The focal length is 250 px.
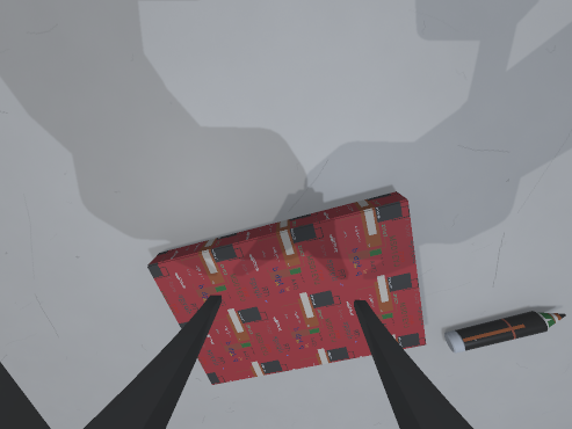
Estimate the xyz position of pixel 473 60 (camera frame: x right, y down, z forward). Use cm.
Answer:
(11.0, -9.0, 14.9)

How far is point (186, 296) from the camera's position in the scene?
190 mm

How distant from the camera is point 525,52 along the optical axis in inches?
5.79

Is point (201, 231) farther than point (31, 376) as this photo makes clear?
No

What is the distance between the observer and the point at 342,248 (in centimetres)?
17.3

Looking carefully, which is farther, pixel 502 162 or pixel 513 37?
pixel 502 162

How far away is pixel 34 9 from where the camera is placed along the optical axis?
144 mm

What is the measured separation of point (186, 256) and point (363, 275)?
12.6 centimetres

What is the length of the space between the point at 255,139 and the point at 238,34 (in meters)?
0.059

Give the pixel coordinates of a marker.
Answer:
(500, 331)

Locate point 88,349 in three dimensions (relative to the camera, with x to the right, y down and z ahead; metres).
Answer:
(-0.184, 0.126, 0.237)

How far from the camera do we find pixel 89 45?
149 millimetres

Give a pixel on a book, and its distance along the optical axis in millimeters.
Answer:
(298, 288), 185 millimeters

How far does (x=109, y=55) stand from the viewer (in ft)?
0.495

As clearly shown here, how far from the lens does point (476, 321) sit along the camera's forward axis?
0.217 metres

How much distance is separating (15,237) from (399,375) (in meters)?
0.275

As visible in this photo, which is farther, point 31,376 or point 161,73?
point 31,376

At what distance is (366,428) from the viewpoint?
0.270 meters

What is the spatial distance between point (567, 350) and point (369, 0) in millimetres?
327
